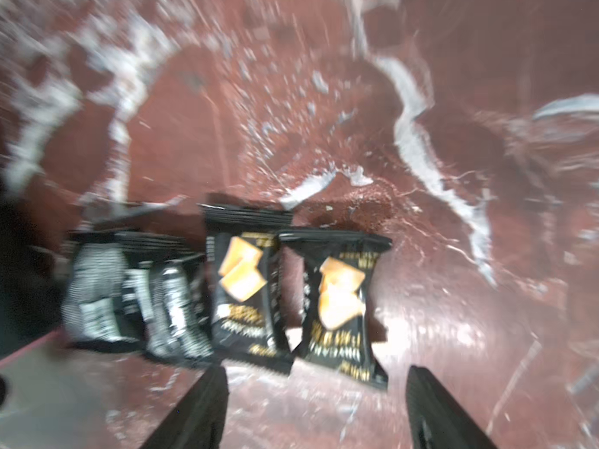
- How much lateral travel brings the tool tip in line with the black packet located at [341, 255], in metres?
- Just about 0.011 m right.
- How far ahead of the fingertips is the black packet located at [341, 255], measured along the gripper's pointing direction, in metres?
- 0.047 m from the fingertips.
- Vertical misalignment, gripper frame, to the black packet located at [341, 255]: how much and which way, in metres?
- The black packet located at [341, 255] is 0.015 m up.
